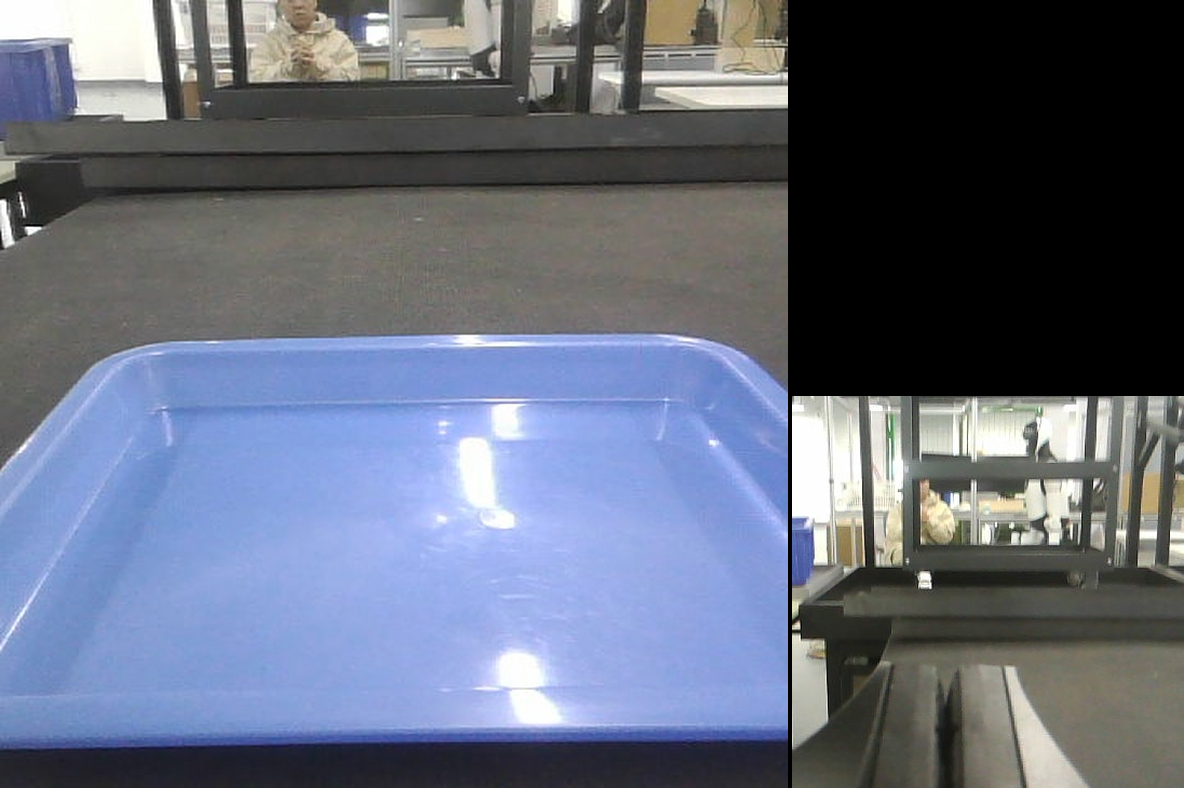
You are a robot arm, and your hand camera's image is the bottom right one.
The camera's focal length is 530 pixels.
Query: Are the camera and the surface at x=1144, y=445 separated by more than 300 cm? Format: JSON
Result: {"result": false}
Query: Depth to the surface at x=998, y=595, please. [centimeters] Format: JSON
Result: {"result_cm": 95.9}
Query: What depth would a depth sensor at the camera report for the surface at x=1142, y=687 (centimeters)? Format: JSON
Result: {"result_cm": 75.9}
